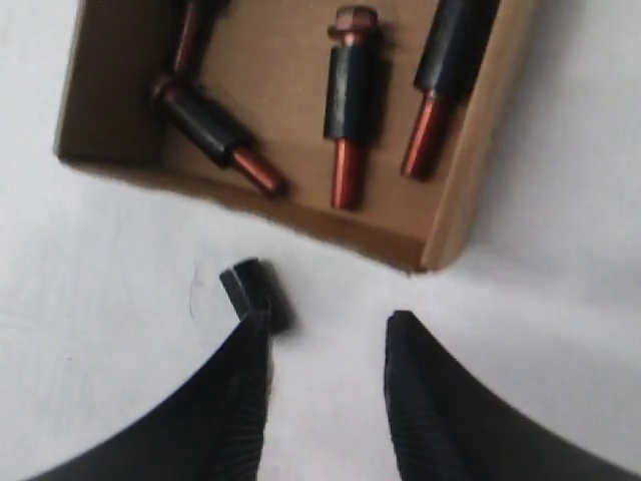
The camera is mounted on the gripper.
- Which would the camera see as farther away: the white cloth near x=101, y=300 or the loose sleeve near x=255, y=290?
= white cloth
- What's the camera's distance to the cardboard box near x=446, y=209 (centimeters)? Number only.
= 13.6
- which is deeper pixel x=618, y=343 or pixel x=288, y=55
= pixel x=288, y=55
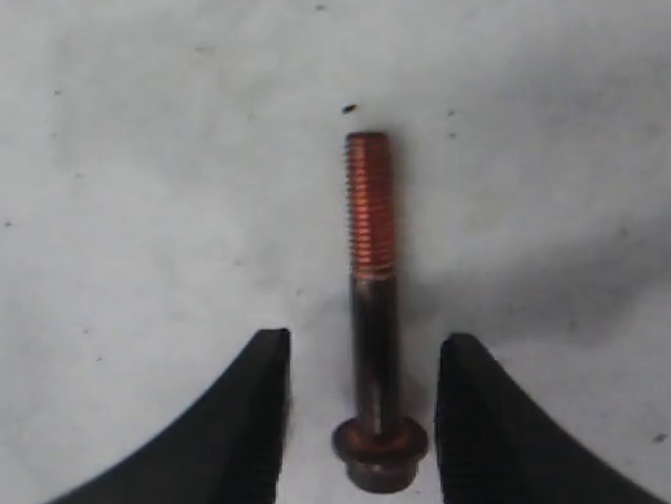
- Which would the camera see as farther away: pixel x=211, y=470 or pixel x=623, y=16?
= pixel x=623, y=16
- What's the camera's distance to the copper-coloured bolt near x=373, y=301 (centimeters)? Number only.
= 13.5
